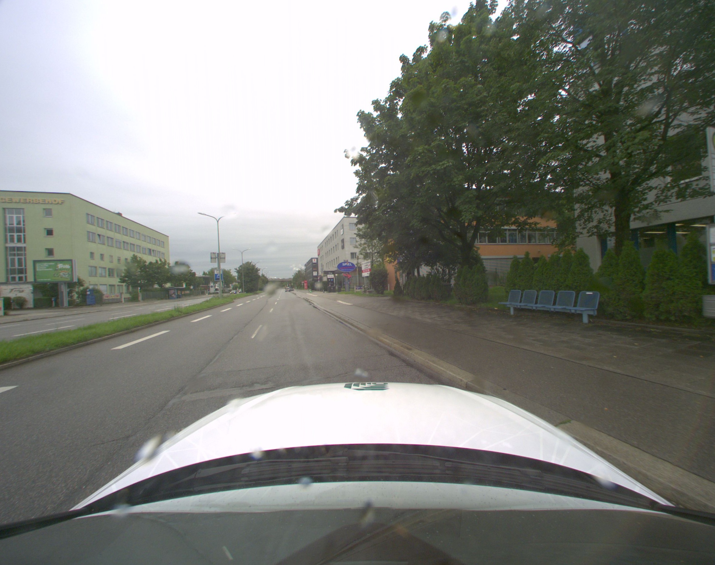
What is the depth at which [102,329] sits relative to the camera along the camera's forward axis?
9.32 m

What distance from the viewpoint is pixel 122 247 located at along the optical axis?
61.3 metres

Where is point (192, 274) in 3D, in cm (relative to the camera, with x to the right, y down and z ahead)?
(-4568, -222, 7528)

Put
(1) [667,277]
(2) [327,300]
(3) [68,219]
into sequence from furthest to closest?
(3) [68,219] > (2) [327,300] > (1) [667,277]

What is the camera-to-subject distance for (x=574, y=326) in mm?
6255

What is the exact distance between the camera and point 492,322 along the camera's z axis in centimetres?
784

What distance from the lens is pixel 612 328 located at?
18.9 ft

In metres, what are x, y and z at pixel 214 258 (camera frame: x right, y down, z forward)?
(-18.92, -3.18, 35.93)

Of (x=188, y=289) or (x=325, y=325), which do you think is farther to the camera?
(x=188, y=289)

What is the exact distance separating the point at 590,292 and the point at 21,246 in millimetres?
72748

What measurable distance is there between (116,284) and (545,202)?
76559 millimetres

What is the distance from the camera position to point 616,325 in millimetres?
5964

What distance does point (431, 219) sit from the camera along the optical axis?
13.8 meters

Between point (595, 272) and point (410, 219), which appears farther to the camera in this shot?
point (410, 219)

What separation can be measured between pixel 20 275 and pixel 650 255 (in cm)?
7406

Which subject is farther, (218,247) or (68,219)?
(68,219)

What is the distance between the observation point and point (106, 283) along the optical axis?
181 feet

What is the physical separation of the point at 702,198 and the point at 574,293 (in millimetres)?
9335

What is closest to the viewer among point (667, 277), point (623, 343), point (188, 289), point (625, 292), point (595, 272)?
point (623, 343)

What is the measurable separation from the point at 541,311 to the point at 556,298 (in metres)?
0.68

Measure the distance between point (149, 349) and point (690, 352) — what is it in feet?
36.9

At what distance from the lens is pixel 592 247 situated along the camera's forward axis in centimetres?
1412

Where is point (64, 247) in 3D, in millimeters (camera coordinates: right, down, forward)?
(-49894, -5961, 46596)
